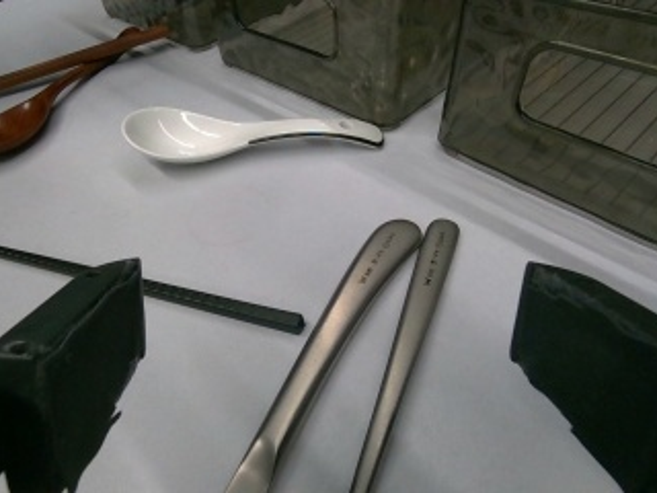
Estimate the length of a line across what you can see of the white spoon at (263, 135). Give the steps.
Physical size ≈ 13.3 cm
Endpoints: (124, 135), (382, 135)
Size in pixels = 382 − 124 = 258 px
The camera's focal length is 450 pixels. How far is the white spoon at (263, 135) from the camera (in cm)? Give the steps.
Distance from the camera = focal length × physical size / size in pixels = 450 × 13.3 / 258 = 23.2 cm
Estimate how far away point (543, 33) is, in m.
0.154
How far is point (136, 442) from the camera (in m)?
0.143
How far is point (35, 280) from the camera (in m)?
0.198
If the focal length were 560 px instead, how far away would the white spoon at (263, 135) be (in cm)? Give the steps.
Distance from the camera = focal length × physical size / size in pixels = 560 × 13.3 / 258 = 28.9 cm
